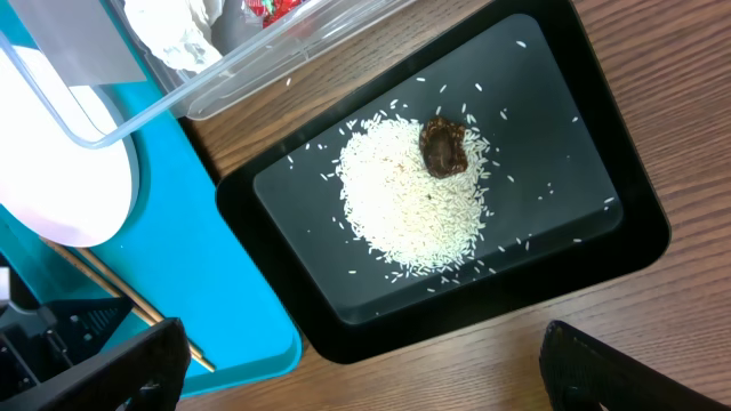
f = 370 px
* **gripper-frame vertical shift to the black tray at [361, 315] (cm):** 16 down
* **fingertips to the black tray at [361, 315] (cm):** 26
